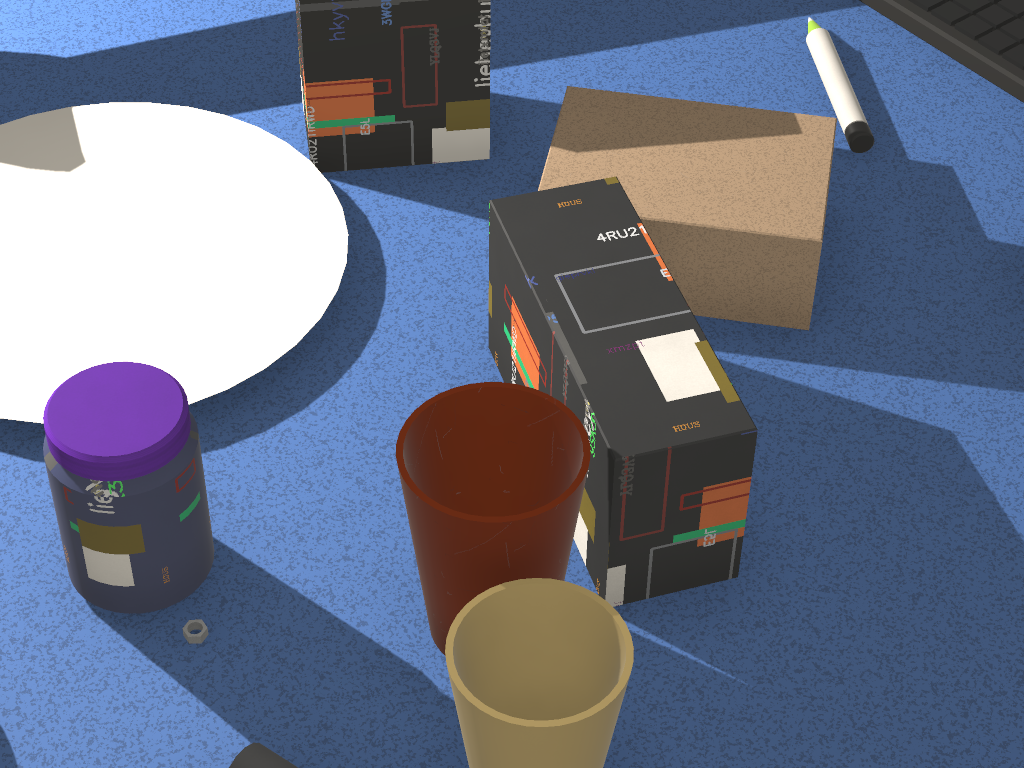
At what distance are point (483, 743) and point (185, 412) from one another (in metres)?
0.195

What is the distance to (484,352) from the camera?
41.40 inches

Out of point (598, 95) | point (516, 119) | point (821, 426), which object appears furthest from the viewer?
point (516, 119)

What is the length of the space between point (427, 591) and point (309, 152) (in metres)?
0.357

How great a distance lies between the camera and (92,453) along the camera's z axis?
2.807 feet

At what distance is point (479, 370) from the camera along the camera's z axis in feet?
3.418

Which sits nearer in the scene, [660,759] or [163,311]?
[660,759]

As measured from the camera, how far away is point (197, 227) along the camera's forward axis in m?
1.114

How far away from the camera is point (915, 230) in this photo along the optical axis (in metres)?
1.125

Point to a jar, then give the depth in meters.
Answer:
(128,487), 0.866 meters

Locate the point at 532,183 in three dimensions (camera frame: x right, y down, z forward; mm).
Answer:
(11, -112, 1151)

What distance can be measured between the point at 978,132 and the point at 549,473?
1.422ft

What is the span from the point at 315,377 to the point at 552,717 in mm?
249

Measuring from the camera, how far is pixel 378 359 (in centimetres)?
104.7

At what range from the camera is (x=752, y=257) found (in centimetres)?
103.9

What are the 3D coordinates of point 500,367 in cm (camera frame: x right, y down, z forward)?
(-0.6, -0.8, 103.6)

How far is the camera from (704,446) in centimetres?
87.4

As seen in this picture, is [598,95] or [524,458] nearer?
[524,458]

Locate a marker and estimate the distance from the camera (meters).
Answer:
[839,89], 1.194 meters
